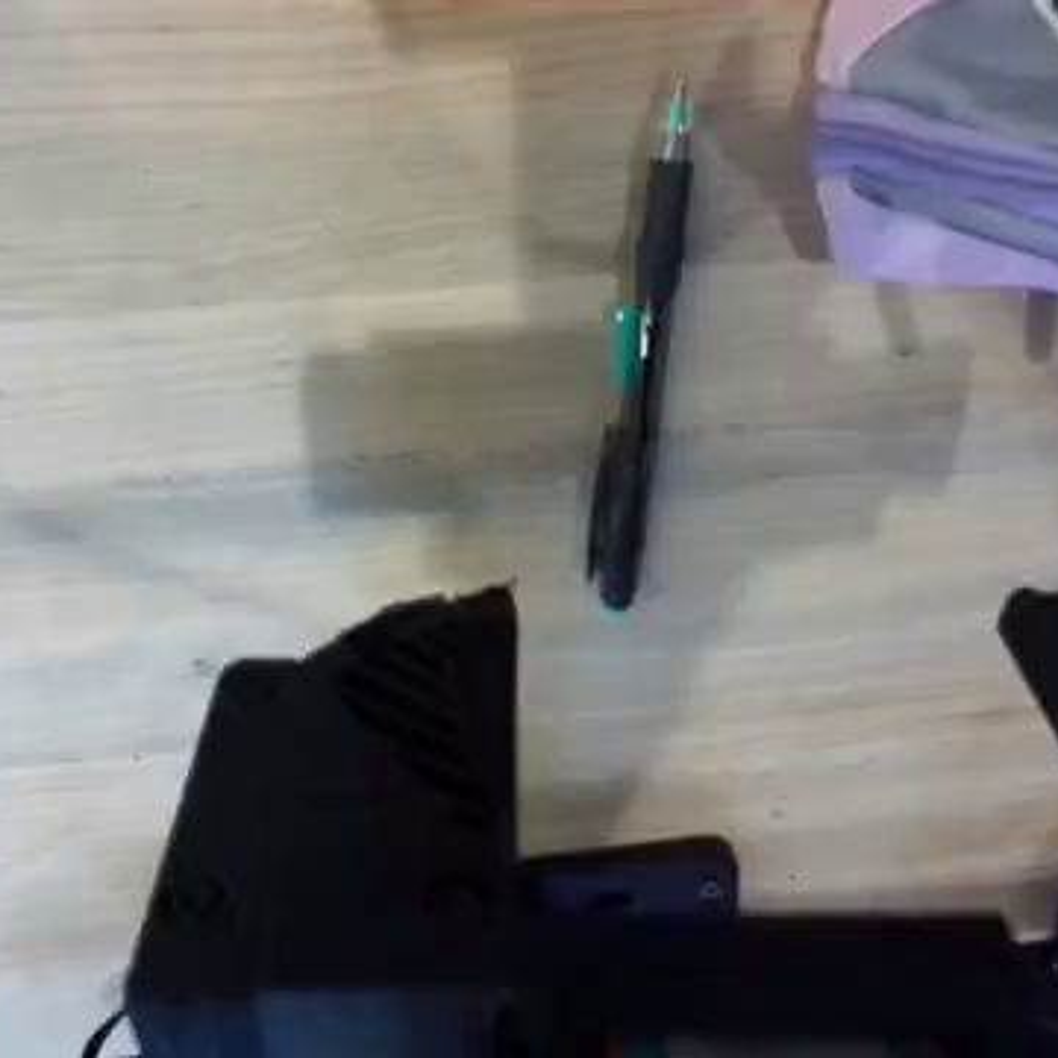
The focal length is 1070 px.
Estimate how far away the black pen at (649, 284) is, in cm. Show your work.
Actual size ≈ 14.1 cm
Opposite edges: (606, 602), (677, 87)
Apparent size = √((677 − 606)² + (602 − 87)²) = 520 px
Distance = focal length × actual size / apparent size = 1070 × 14.1 / 520 = 29.0 cm
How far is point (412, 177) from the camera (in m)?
0.272
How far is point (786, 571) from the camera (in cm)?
33.1
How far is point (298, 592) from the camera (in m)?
0.317
